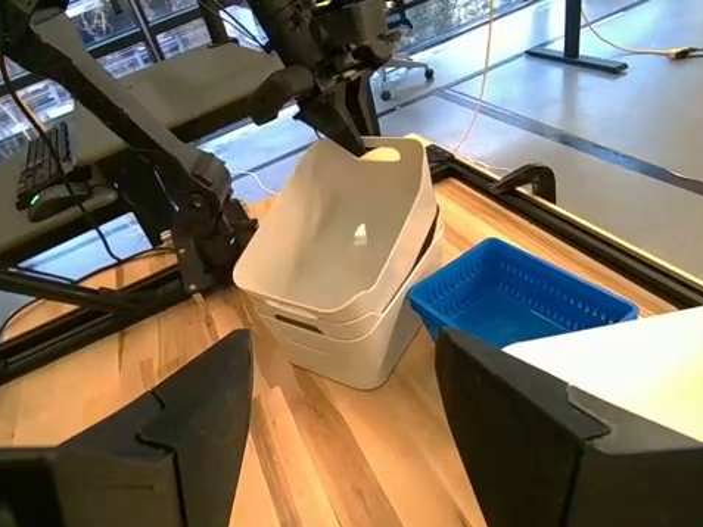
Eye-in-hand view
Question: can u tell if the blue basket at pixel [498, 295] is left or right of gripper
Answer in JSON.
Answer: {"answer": "right"}

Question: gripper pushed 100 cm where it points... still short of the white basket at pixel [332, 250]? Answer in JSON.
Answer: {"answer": false}

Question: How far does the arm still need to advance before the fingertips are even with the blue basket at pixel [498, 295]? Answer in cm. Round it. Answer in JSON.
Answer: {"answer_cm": 37}

